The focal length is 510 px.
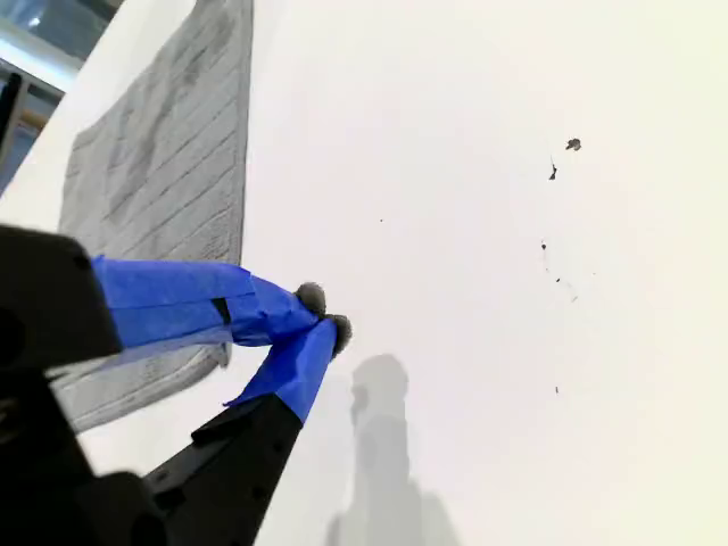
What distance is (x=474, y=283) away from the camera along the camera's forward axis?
0.142 metres

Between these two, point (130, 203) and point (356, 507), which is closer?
point (356, 507)

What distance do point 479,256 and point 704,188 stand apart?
0.054 meters

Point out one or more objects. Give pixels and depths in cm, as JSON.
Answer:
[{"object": "towel", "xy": [171, 159], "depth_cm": 29.9}]

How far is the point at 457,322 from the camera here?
14.2 cm

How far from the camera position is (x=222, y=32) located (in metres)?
0.312

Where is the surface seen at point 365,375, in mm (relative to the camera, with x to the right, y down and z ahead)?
(-1, 32, 158)

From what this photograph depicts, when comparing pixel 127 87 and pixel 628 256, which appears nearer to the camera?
pixel 628 256

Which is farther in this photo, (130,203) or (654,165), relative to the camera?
(130,203)

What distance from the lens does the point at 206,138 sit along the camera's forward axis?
0.916 ft

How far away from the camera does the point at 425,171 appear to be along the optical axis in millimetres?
167

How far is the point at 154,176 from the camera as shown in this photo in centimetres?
30.8

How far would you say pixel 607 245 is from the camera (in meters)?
0.121

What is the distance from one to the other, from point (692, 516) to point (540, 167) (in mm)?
87

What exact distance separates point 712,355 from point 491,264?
5.5 centimetres

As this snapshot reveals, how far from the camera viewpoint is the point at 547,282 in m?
0.128

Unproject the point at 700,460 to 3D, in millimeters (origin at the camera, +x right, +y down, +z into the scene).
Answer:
(63, 36, 98)

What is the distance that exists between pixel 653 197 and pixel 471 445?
73 mm
